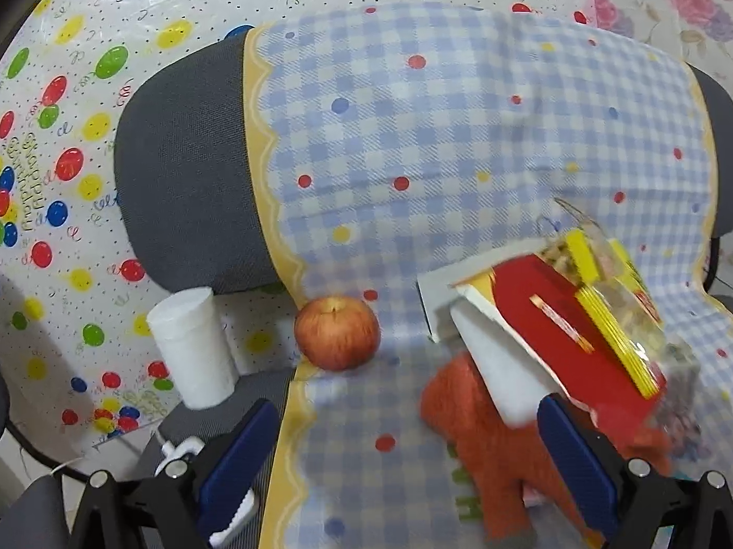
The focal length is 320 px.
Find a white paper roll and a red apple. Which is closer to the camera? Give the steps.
White paper roll: at (192, 347), depth ≈ 24.6 cm
Red apple: at (337, 333), depth ≈ 28.1 cm
Comparison: 24.6 < 28.1
Closer to the camera: white paper roll
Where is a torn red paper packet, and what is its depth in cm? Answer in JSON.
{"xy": [560, 337], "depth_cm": 18.2}
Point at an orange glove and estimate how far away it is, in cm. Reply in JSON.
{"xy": [492, 457], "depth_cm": 19.1}
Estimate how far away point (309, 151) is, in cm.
24.1
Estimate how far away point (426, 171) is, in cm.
25.4
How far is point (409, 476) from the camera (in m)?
0.207
